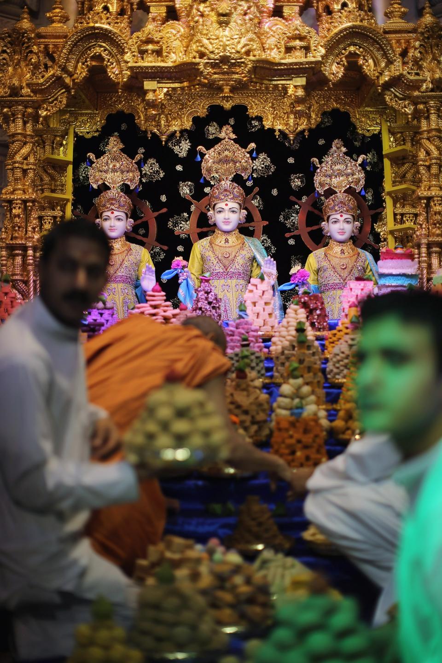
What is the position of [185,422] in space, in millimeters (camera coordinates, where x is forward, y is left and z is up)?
(1778, 74, -188)

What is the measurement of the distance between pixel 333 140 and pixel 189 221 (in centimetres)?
163

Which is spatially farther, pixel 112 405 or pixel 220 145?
pixel 220 145

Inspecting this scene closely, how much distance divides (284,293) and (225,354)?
3.32 metres

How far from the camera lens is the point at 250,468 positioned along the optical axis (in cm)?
275

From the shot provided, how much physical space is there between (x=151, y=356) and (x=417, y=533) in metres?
1.15

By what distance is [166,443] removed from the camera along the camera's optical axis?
176cm

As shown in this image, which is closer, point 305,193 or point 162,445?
point 162,445

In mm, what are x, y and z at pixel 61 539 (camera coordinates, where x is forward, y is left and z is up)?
(1927, 358, -465)

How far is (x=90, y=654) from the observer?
6.23 feet

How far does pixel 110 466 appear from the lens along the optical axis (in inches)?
72.0

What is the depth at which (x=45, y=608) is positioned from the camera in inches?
80.8

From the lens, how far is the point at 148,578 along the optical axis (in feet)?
6.77

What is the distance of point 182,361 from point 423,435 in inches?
41.2

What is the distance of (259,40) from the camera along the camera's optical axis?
24.7 feet

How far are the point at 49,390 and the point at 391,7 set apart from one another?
7.06m

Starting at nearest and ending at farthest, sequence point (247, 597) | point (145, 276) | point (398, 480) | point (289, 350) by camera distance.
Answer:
point (398, 480), point (247, 597), point (289, 350), point (145, 276)

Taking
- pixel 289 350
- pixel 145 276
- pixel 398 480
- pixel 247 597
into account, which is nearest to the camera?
pixel 398 480

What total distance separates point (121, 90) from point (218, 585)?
660cm

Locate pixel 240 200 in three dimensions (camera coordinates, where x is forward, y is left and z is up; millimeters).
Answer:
(7500, -166, 1135)

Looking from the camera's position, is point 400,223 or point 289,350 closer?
point 289,350

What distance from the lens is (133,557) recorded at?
2.26 m

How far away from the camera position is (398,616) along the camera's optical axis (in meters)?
1.70
